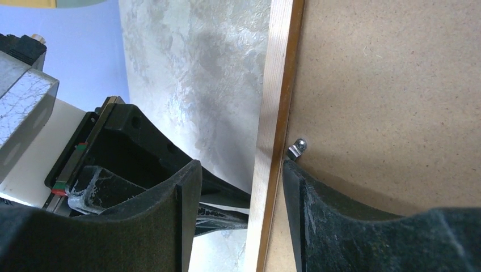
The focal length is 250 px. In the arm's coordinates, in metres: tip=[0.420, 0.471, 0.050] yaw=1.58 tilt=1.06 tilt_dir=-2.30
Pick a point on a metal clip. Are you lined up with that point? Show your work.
Metal clip: pixel (297, 147)
Going straight down, the gripper lands at: (261, 160)
Error right in the image ~ 0.021 m
Error up in the image ~ 0.013 m
Image right, in the arm's axes = (cos(yaw), sin(yaw)) = (cos(1.58), sin(1.58)) = (-0.009, 1.000)
Image up, in the arm's axes = (-sin(yaw), cos(yaw)) = (-1.000, -0.009)
Move = error right * image right + error up * image up = 0.021 * (-0.009, 1.000) + 0.013 * (-1.000, -0.009) = (-0.013, 0.021) m
Goal = tip + move = (0.420, 0.471) + (-0.013, 0.021) = (0.407, 0.492) m
Distance to move = sqrt((-0.013)**2 + 0.021**2) = 0.025 m
Lined up (within 0.02 m)? 0.025 >= 0.02, so no
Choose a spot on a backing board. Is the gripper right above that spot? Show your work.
Backing board: pixel (397, 85)
Going straight down, the gripper lands at: (261, 160)
Error right in the image ~ 0.069 m
Error up in the image ~ 0.050 m
Image right, in the arm's axes = (cos(yaw), sin(yaw)) = (cos(1.58), sin(1.58)) = (-0.009, 1.000)
Image up, in the arm's axes = (-sin(yaw), cos(yaw)) = (-1.000, -0.009)
Move = error right * image right + error up * image up = 0.069 * (-0.009, 1.000) + 0.050 * (-1.000, -0.009) = (-0.051, 0.069) m
Goal = tip + move = (0.420, 0.471) + (-0.051, 0.069) = (0.369, 0.540) m
Distance to move = sqrt((-0.051)**2 + 0.069**2) = 0.086 m
Lined up (within 0.02 m)? 0.086 >= 0.02, so no
